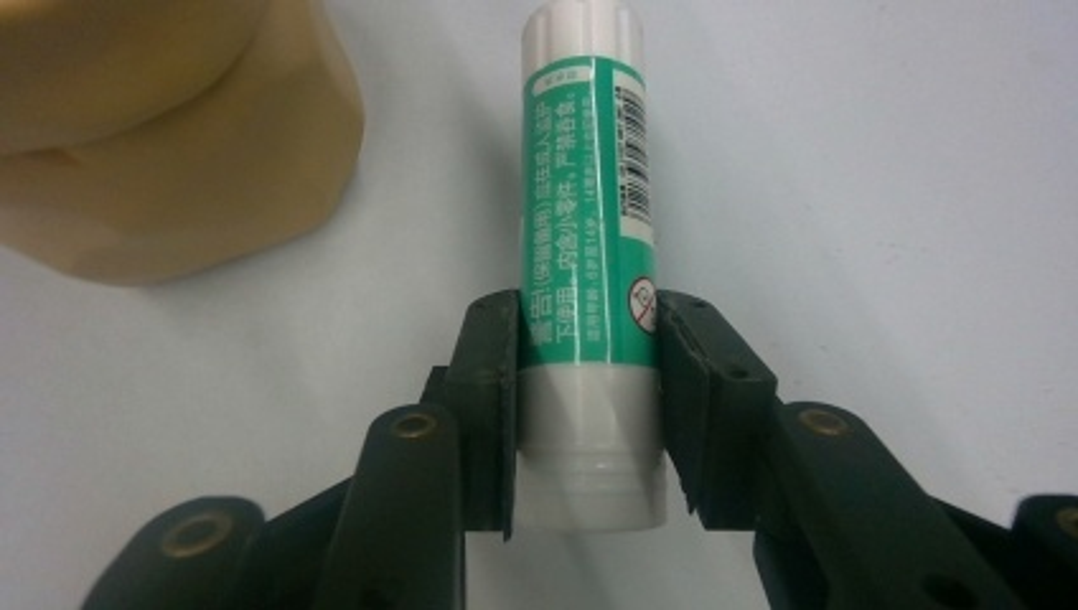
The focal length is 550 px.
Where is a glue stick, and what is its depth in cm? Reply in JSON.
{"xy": [588, 463], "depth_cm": 8.2}
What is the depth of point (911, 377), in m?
0.130
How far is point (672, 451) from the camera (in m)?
0.084
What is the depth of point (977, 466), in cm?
12.6
